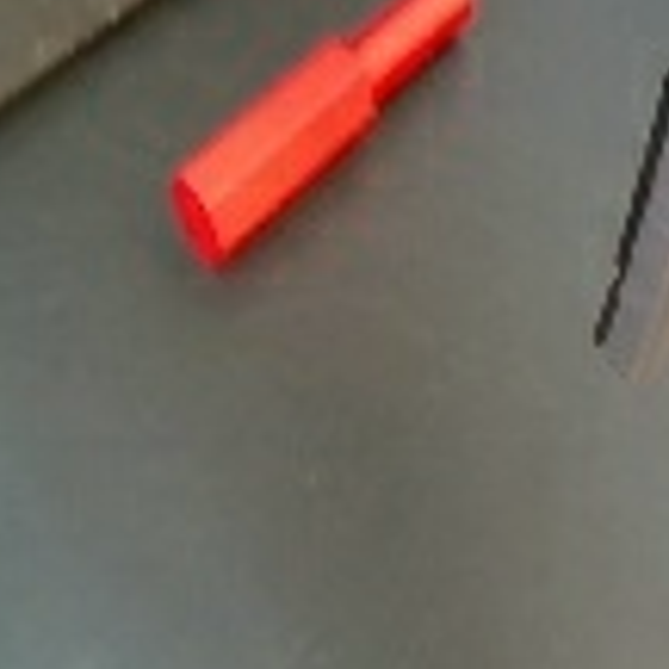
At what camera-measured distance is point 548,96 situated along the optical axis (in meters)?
0.282

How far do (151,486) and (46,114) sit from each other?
0.317 feet

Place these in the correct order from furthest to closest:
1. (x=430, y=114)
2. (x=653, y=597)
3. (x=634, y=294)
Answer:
(x=430, y=114) → (x=653, y=597) → (x=634, y=294)

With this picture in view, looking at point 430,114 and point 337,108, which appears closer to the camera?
point 337,108

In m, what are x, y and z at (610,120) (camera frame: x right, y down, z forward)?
(0.080, -0.047, 0.279)

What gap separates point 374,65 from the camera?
267 mm

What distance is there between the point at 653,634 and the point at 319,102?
12.8cm

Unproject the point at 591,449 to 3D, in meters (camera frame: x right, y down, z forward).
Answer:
(0.062, 0.021, 0.233)

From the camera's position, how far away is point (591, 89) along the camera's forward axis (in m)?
0.284

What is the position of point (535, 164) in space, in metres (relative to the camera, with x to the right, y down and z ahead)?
(0.057, -0.036, 0.271)

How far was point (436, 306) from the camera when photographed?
251 millimetres

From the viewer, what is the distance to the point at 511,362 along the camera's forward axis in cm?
24.3

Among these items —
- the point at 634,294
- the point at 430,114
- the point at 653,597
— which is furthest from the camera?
the point at 430,114

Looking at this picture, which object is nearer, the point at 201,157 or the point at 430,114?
the point at 201,157

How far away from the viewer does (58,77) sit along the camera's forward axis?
0.284 metres

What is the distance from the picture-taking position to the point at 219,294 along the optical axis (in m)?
0.252

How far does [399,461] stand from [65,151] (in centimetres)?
11.6

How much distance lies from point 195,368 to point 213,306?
1.5cm

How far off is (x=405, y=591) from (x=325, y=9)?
0.469ft

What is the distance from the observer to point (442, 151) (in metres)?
0.273

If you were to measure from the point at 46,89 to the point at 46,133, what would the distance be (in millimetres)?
13

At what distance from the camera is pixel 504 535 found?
0.224 meters
